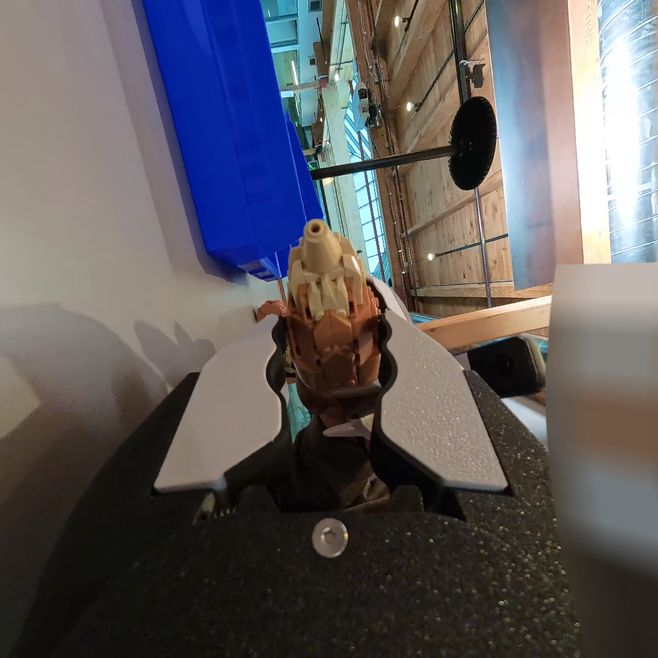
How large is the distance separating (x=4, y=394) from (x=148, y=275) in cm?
10.7

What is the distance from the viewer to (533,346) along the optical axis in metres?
0.22

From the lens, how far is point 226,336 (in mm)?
299

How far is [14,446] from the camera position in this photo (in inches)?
3.26

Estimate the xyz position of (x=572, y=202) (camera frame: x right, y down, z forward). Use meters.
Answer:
(1.703, -0.878, 2.061)

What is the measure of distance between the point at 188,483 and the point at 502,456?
7.0 cm

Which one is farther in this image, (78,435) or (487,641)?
(78,435)

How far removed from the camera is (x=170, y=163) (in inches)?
9.94

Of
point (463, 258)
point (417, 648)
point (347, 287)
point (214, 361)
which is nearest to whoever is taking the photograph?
point (417, 648)

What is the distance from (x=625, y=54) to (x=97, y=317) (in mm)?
2379

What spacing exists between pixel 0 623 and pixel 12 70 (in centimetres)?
17.7

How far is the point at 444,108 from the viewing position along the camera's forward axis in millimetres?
4039

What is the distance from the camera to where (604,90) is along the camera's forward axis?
4.982 ft

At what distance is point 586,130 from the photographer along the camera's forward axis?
6.278 ft

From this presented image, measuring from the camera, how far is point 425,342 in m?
0.10

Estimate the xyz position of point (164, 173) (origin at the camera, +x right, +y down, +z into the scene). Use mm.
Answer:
(-128, -121, 234)

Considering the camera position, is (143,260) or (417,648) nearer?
(417,648)

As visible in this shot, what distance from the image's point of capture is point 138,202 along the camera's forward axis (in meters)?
0.18

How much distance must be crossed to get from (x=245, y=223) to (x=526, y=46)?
2.75 metres

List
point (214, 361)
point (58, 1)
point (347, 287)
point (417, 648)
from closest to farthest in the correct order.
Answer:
1. point (417, 648)
2. point (214, 361)
3. point (347, 287)
4. point (58, 1)

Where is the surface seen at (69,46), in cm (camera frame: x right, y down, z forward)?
(-12.8, -13.9, 15.1)

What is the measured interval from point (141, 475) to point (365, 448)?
224 mm

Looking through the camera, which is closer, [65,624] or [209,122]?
[65,624]
